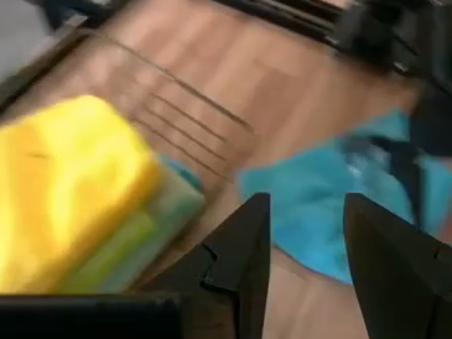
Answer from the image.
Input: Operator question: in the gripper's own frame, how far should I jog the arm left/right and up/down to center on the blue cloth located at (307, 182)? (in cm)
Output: 2.5 centimetres to the right, then 14.6 centimetres down
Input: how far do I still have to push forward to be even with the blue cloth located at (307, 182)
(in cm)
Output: 32.6 centimetres
